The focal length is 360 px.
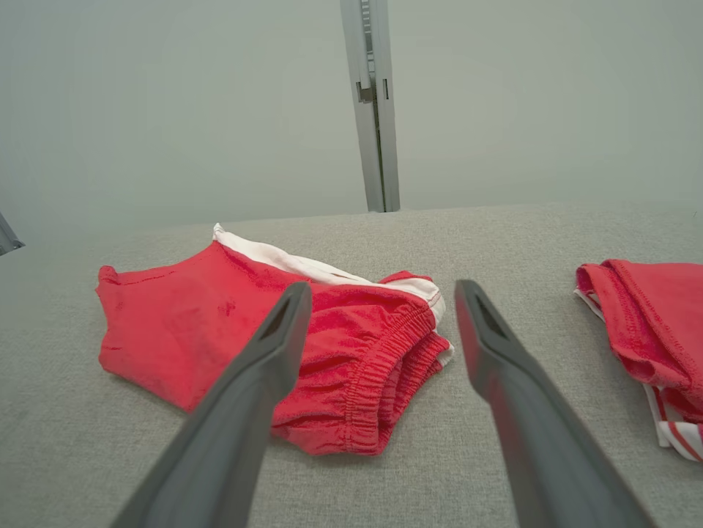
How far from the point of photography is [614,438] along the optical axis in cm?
19.3

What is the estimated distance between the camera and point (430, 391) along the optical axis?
0.233 m

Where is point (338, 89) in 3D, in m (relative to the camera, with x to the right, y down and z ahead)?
(-0.023, -0.329, 0.679)

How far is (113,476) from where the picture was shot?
0.222m

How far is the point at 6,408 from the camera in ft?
0.906

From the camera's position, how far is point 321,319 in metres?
0.240

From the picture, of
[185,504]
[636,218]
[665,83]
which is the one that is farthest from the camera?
[665,83]

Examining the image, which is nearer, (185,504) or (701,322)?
(185,504)

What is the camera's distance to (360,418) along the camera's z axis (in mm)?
191

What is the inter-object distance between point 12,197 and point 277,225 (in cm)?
88.7

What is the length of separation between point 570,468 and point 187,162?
88.3 centimetres

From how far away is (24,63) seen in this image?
73.6cm

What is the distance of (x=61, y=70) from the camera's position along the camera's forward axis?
0.734 metres

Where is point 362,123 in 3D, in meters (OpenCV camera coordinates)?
(0.022, -0.275, 0.707)

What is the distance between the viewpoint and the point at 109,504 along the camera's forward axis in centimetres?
20.9

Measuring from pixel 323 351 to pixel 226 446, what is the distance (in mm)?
145

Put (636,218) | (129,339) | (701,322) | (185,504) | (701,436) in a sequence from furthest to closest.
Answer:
(636,218)
(129,339)
(701,322)
(701,436)
(185,504)

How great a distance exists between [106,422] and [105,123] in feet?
2.502

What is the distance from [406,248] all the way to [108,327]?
275 mm

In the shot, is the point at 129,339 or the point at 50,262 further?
the point at 50,262

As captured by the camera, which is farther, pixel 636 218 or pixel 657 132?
pixel 657 132

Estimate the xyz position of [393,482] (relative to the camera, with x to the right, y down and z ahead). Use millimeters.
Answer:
(23, 119, 194)

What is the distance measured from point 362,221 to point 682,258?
1.111ft
